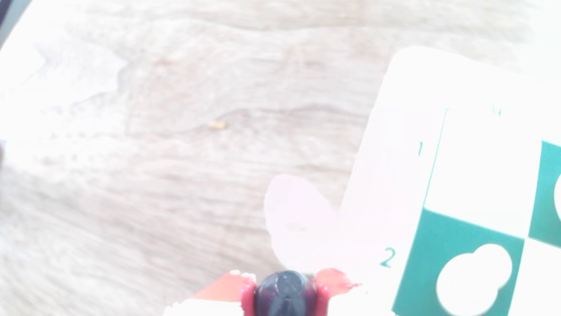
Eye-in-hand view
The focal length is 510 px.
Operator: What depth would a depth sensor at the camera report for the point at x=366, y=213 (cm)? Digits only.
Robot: 15.4
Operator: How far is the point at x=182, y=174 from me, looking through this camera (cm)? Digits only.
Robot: 16.9
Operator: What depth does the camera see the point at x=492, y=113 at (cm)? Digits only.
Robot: 16.3
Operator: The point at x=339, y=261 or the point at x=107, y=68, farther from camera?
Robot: point at x=107, y=68
